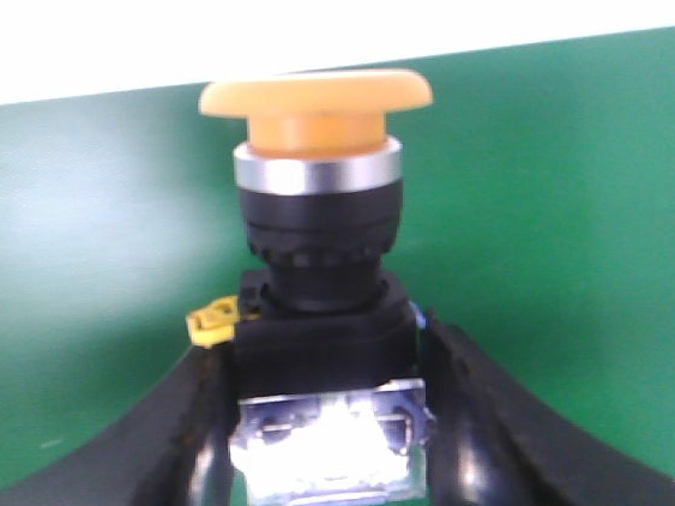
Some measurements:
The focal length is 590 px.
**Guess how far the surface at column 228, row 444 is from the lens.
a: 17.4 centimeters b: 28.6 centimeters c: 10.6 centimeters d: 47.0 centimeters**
c: 10.6 centimeters

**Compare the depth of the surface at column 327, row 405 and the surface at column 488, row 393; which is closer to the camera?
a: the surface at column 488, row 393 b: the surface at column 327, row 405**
a: the surface at column 488, row 393

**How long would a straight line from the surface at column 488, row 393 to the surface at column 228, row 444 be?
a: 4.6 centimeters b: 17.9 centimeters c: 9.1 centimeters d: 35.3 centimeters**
a: 4.6 centimeters

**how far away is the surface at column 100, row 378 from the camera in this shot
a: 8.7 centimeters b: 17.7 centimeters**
b: 17.7 centimeters

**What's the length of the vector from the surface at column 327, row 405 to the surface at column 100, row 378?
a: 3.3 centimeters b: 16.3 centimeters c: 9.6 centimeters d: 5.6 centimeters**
c: 9.6 centimeters

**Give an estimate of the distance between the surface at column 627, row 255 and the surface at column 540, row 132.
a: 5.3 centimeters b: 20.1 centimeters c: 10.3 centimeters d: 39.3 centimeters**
a: 5.3 centimeters

